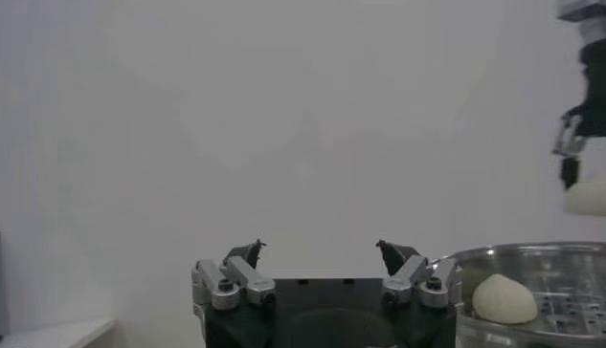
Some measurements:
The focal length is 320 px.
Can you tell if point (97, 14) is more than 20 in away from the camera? Yes
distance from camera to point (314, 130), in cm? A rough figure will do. Depth: 66 cm.
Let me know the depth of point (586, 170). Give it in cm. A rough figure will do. It's about 66 cm away.
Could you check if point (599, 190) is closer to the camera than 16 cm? No
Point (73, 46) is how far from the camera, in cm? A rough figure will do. Point (73, 46) sits about 66 cm away.
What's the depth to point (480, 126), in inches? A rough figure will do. The depth is 26 in.
